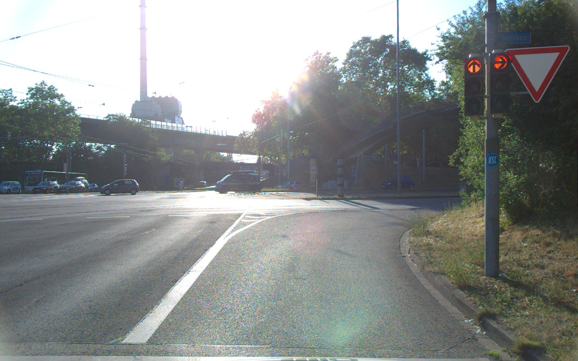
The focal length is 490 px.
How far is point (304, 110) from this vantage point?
252ft

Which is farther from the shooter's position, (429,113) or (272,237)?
(429,113)

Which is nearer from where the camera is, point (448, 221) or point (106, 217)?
point (448, 221)

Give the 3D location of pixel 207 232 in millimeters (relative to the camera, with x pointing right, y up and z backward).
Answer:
(-2365, -1439, -13324)

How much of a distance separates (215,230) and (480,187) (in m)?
7.26

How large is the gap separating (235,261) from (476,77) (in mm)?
4996

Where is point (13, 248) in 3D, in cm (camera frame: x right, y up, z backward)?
(-602, -146, -1046)

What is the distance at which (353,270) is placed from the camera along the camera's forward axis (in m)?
8.14

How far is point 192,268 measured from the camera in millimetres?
8106

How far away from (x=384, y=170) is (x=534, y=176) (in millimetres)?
66995

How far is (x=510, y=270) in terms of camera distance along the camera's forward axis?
23.7 ft

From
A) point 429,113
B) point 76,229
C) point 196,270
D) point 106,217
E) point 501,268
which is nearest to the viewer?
point 501,268

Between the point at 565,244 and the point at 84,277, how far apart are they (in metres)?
7.72

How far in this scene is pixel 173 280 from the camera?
7211mm

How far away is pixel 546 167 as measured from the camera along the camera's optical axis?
9768 millimetres

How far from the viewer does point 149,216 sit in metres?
18.6

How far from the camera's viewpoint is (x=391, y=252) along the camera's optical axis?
33.4ft

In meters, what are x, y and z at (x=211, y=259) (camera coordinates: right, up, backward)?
(-1.54, -1.45, -9.04)

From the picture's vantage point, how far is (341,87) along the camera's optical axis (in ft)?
255

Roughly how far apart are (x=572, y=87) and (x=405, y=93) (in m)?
64.6

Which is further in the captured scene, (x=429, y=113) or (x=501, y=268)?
(x=429, y=113)

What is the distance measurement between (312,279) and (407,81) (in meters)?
68.8

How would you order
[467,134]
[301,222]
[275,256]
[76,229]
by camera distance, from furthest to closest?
[301,222] → [76,229] → [467,134] → [275,256]
